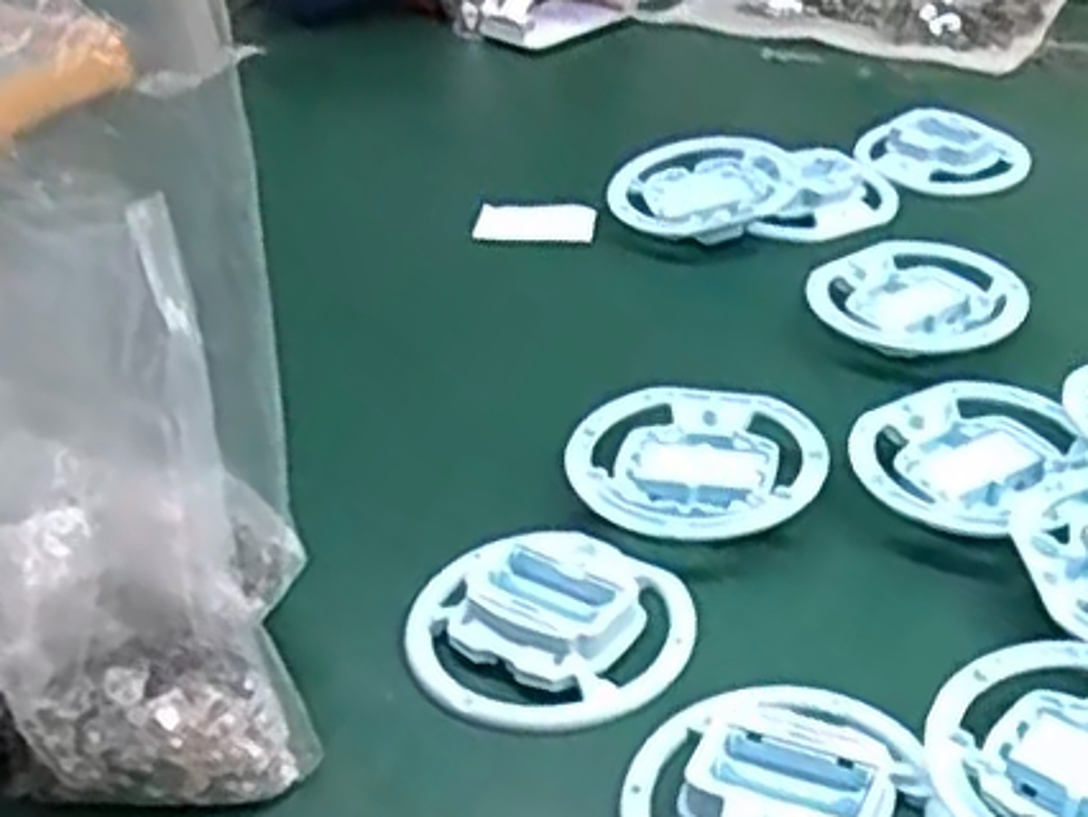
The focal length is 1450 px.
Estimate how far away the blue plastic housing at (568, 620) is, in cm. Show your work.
Edges: (403, 631), (697, 631)
Real span ≈ 10.7 cm
Span in pixels = 697 - 403 = 294 px
Depth = focal length × real span / span in pixels = 1450 × 10.7 / 294 = 52.8 cm
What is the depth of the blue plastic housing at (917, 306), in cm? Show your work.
Edges: (804, 299), (1030, 299)
Real span ≈ 11.4 cm
Span in pixels = 1030 - 804 = 226 px
Depth = focal length × real span / span in pixels = 1450 × 11.4 / 226 = 73.1 cm
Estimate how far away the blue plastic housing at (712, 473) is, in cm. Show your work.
Edges: (563, 453), (827, 478)
Real span ≈ 11.1 cm
Span in pixels = √((827 - 563)² + (478 - 453)²) = 265 px
Depth = focal length × real span / span in pixels = 1450 × 11.1 / 265 = 60.7 cm
